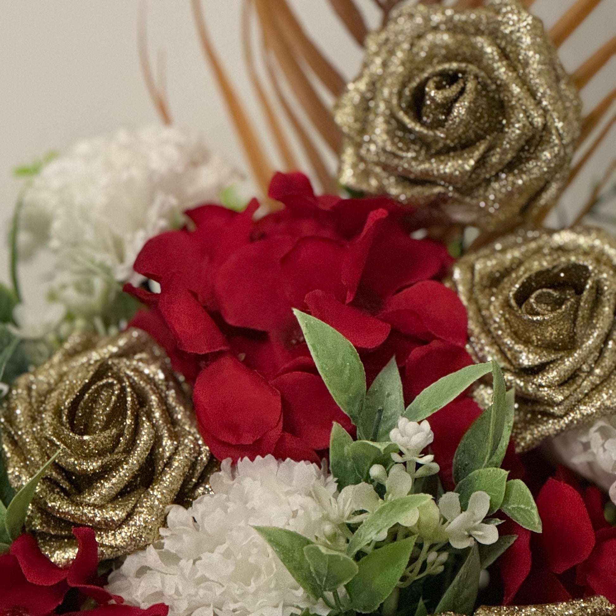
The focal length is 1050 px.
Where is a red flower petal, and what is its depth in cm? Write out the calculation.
Pixel: (255, 286)
Endpoints: (246, 326), (265, 239)
Apparent size = sqrt((265 - 246)**2 + (326 - 239)**2) = 89 px
Real size ~ 2.7 cm
Distance from the camera = focal length * real size / apparent size = 1050 * 2.7 / 89 = 31.9 cm
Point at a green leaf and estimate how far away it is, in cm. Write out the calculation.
Pixel: (485, 433)
Endpoints: (457, 482), (501, 373)
Apparent size = sqrt((501 - 457)**2 + (482 - 373)**2) = 118 px
Real size ~ 3.3 cm
Distance from the camera = focal length * real size / apparent size = 1050 * 3.3 / 118 = 29.4 cm
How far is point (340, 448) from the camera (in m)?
0.29
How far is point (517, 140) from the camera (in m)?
0.34
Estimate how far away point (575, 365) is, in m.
0.31
